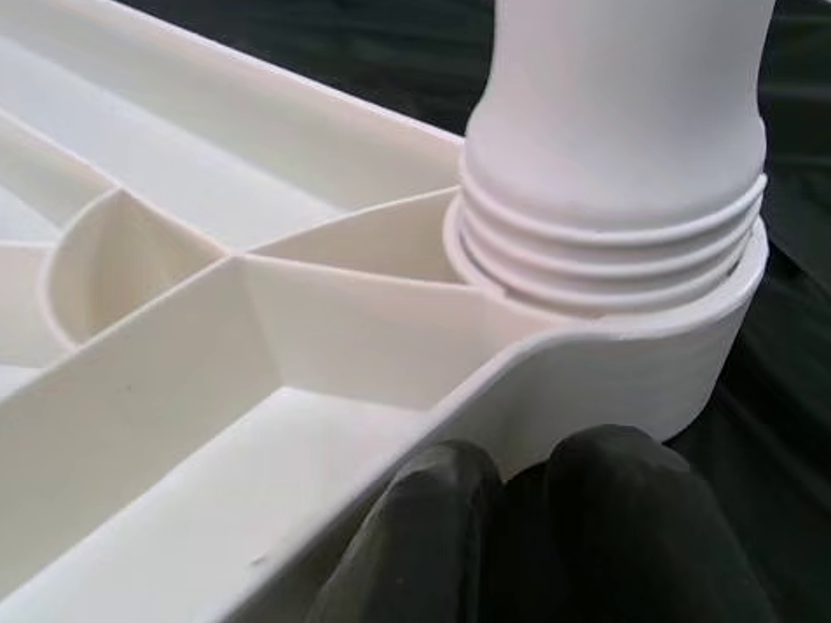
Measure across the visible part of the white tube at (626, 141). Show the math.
Real size ~ 4.4 cm
Endpoints: (468, 130), (764, 151)
Apparent size = sqrt((764 - 468)**2 + (151 - 130)**2) = 297 px
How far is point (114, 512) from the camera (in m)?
0.13
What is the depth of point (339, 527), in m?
0.08
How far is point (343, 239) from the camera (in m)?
0.15
